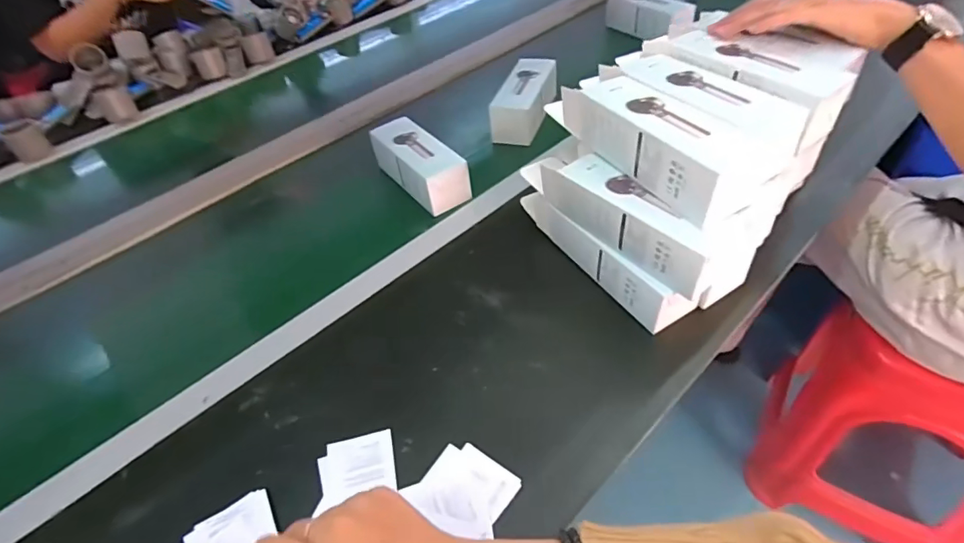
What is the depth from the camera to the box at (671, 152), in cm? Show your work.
Opposite edges: (562, 89), (735, 210)
True span parallel to the image plane ≈ 19.2 cm
Span in pixels = √((735 − 562)² + (210 − 89)²) = 211 px
Focal length ≈ 510 px
Depth = focal length × true span ÷ span in pixels = 510 × 19.2 ÷ 211 = 46.4 cm
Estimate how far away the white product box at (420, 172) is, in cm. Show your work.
Opposite edges: (381, 125), (465, 202)
True span parallel to the image plane ≈ 15.4 cm
Span in pixels = √((465 − 381)² + (202 − 125)²) = 114 px
Depth = focal length × true span ÷ span in pixels = 510 × 15.4 ÷ 114 = 68.9 cm
